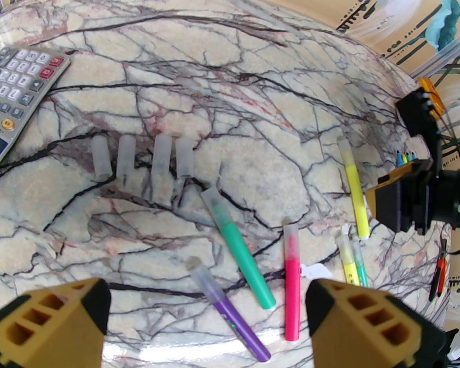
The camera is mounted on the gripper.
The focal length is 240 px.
If the yellow pen at x=344, y=146 and the calculator were packed in a box in reverse order from how the photo shows them, which side would the yellow pen at x=344, y=146 be on, right or left?
Left
To get the calculator centred in the shot as soon as possible, should the camera turn left or right?
Left
If you traced a finger across the picture starting from its left side, would it hit the yellow pen at x=344, y=146 after the green pen at x=211, y=197?
Yes
Moving the calculator and the yellow pen at x=344, y=146 only sideways so that one eclipses the other as seen from the camera, which does the eclipsing, the calculator or the yellow pen at x=344, y=146?
The calculator
